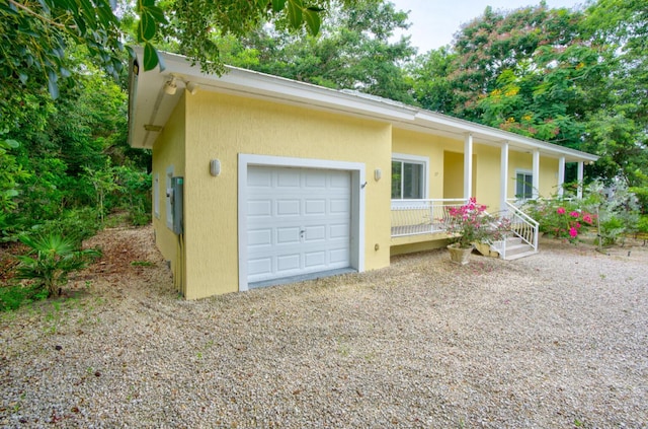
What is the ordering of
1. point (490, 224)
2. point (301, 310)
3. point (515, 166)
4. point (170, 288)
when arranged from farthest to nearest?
point (515, 166), point (490, 224), point (170, 288), point (301, 310)

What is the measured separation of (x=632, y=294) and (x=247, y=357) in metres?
6.59

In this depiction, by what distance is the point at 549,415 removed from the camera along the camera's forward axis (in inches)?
95.7

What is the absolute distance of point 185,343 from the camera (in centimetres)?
355

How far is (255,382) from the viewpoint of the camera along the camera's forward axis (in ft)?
9.22

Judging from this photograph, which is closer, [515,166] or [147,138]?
[147,138]

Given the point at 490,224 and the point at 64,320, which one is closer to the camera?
the point at 64,320

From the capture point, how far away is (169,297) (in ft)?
16.5

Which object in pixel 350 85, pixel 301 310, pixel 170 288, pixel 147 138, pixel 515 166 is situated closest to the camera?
pixel 301 310

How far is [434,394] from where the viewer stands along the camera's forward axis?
2.68 metres

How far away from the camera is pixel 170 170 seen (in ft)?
20.8

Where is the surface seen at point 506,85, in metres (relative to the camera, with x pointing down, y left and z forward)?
(-6.91, -9.82, 17.06)

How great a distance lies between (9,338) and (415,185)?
906 cm

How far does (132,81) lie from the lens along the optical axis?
16.6ft

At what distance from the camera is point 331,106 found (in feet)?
19.2

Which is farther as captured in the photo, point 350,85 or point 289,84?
point 350,85

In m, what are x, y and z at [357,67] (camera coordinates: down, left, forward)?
(-7.87, -1.82, 17.02)

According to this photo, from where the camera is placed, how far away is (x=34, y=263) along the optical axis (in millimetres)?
4512

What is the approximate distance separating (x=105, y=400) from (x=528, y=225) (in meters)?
10.8

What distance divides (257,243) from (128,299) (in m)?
2.15

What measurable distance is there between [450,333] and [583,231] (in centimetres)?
895

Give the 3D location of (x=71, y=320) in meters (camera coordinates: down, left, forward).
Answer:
(1.35, 3.20, 4.02)

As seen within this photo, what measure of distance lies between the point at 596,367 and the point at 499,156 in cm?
1006
